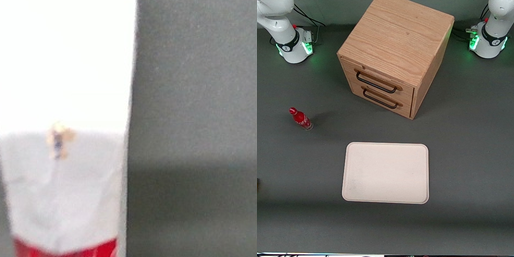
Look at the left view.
- Give an estimate of the distance between pixel x=113, y=191 and the box at x=61, y=80. In cm, please.
- 3.1 centimeters.
- Give the depth of pixel x=144, y=89 relative to the camera.
a. 3.1 centimeters
b. 20.5 centimeters
c. 11.0 centimeters
d. 5.9 centimeters
- b. 20.5 centimeters
- nearer the camera? pixel x=110, y=220 or pixel x=223, y=16
a. pixel x=110, y=220
b. pixel x=223, y=16
- a. pixel x=110, y=220
- Given 5 centimeters, is the box at x=61, y=80 nearer the camera than that?
a. No
b. Yes
- a. No
- is pixel x=40, y=100 closer than 22 centimeters to the camera
a. No
b. Yes
- b. Yes
- So how much further back is pixel x=168, y=3 than pixel x=113, y=191, then?
a. 9.2 centimeters
b. 5.6 centimeters
c. 3.4 centimeters
- a. 9.2 centimeters
